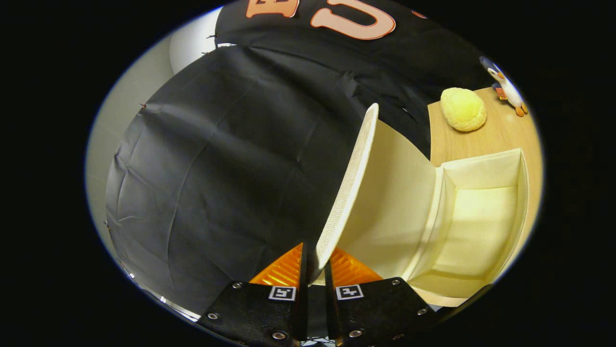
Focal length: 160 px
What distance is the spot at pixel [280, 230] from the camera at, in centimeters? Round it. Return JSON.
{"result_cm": 55}
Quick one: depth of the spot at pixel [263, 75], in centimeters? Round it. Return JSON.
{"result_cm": 59}
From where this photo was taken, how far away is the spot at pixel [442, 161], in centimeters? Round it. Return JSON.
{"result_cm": 40}
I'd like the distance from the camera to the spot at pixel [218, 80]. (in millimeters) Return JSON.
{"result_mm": 517}
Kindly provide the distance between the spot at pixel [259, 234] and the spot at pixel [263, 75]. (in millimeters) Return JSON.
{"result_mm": 820}
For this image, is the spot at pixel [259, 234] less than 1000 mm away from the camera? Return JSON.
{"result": true}
